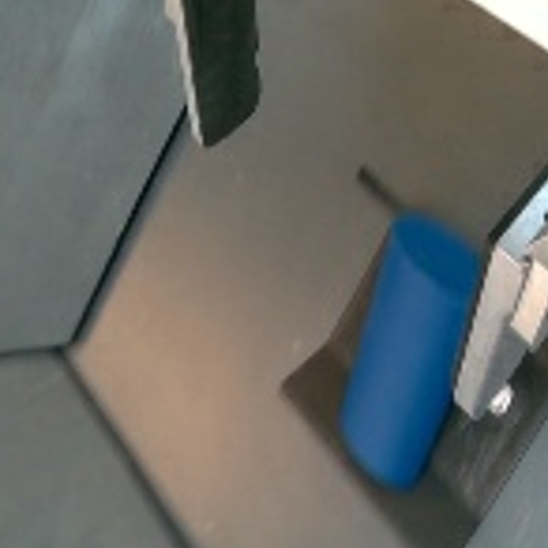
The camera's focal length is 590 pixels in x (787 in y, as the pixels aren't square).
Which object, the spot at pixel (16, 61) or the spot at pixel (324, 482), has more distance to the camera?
The spot at pixel (16, 61)
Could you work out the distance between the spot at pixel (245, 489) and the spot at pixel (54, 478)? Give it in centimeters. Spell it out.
Fourteen centimetres
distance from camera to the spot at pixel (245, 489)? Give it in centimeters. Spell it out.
Thirty-eight centimetres
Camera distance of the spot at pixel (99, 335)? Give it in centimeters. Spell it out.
Forty-six centimetres
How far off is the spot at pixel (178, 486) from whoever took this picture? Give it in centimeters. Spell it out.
Forty-one centimetres
